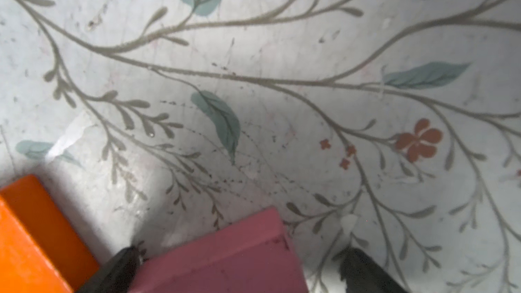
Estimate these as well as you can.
Input: fingertips—the small rectangular building block at pixel <217, 270> distance? Reply in plain English.
Output: Distance from the fingertips to the small rectangular building block at pixel <217, 270>: 0.019 m.
